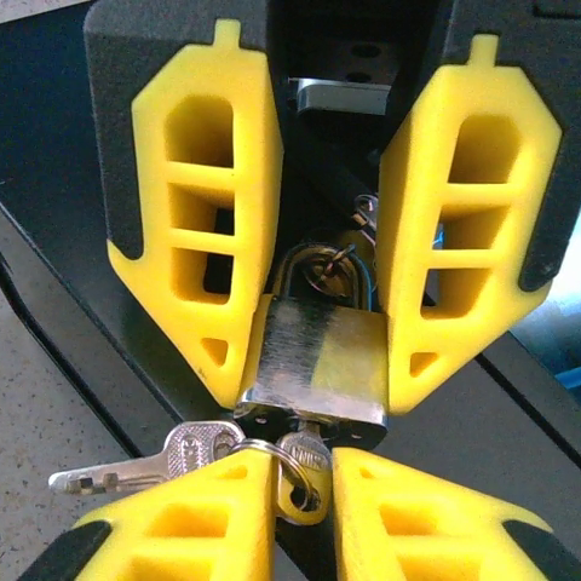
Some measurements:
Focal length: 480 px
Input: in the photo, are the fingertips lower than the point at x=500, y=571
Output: No.
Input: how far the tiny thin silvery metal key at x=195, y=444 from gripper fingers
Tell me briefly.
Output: The tiny thin silvery metal key at x=195, y=444 is 0.9 inches away.
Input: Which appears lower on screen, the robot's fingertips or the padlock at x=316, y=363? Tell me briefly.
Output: The robot's fingertips are lower in the photo.
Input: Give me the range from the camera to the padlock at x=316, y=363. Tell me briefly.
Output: I'd say 3.5 inches.
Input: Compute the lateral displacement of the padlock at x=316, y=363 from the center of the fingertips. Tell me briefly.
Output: Should be 0.1 inches to the right.
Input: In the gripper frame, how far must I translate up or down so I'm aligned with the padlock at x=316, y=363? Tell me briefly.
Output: Go 0.9 inches up.
